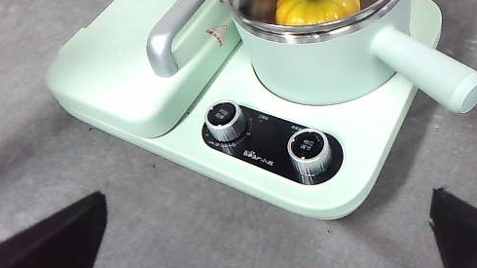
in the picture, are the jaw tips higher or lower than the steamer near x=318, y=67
Lower
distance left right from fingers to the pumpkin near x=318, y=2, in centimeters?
Right 4.6 cm
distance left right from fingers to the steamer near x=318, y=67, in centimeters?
Right 4.0 cm
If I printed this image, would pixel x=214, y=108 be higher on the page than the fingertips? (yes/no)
Yes
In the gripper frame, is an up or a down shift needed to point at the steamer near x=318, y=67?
Down
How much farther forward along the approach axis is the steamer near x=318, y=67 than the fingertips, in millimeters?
About 230 mm
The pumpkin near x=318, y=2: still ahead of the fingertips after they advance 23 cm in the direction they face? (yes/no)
Yes
